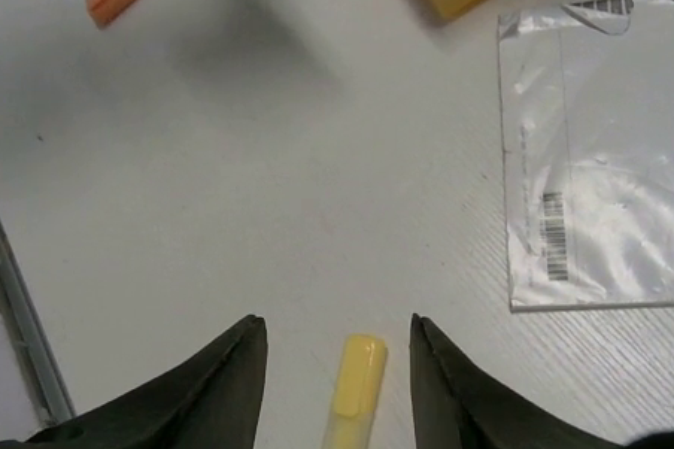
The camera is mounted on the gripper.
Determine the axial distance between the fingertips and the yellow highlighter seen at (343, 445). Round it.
about 0.04 m
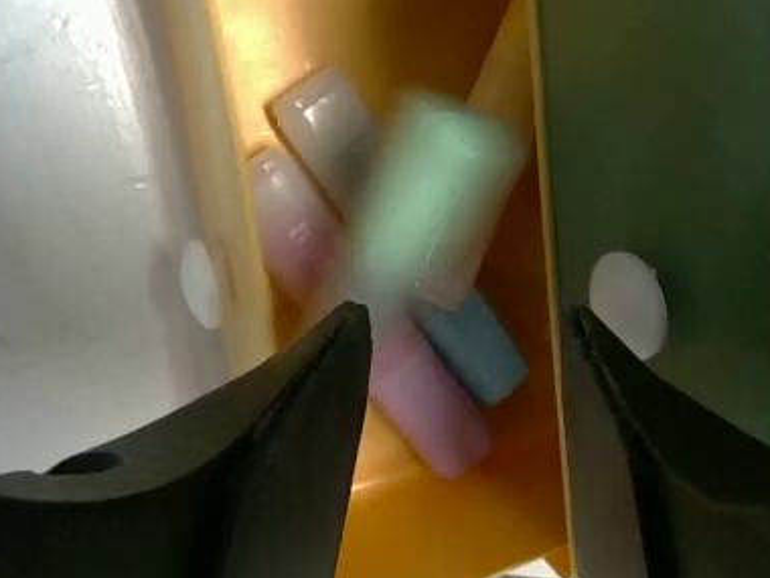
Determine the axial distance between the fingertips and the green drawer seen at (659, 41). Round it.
about 0.04 m
